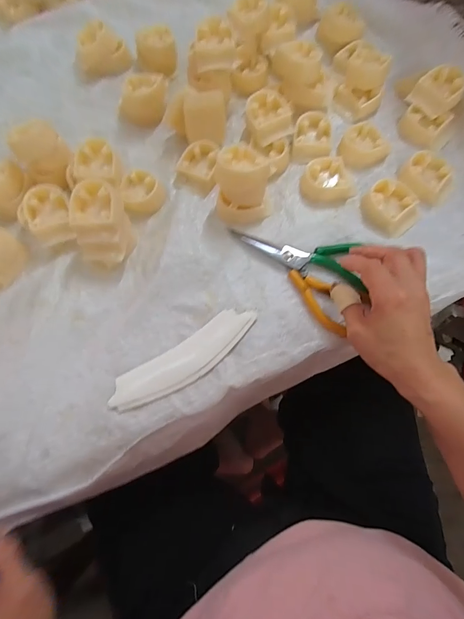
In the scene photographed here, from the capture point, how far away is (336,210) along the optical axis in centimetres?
39.2

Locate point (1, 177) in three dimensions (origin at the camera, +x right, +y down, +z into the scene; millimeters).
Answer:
(-261, -149, 381)

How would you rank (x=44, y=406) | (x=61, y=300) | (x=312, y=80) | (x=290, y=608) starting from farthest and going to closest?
(x=312, y=80)
(x=61, y=300)
(x=44, y=406)
(x=290, y=608)

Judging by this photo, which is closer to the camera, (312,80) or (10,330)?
(10,330)

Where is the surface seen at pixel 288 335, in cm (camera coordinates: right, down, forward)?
(5.8, 2.7, 34.2)

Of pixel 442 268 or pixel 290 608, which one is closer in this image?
pixel 290 608

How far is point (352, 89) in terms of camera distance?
16.99 inches

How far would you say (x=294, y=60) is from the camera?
0.389 m

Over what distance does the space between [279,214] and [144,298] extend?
17.9cm

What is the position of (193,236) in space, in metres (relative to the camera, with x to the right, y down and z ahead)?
(-0.043, -0.082, 0.378)

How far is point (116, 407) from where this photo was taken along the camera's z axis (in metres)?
0.322

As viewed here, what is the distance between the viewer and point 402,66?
0.450m

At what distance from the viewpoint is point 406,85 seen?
17.43 inches

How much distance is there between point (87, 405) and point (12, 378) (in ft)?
0.262

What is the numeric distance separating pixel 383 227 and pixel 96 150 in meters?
0.336

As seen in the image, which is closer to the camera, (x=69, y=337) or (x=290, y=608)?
(x=290, y=608)

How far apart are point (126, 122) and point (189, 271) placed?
0.237 metres

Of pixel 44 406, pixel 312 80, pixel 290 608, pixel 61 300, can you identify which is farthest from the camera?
pixel 312 80

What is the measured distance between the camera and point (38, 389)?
0.328 metres

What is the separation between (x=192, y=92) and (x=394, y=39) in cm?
30.2

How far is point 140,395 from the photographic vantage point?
1.070 feet

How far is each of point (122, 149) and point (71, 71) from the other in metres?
0.169

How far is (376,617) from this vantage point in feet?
0.747
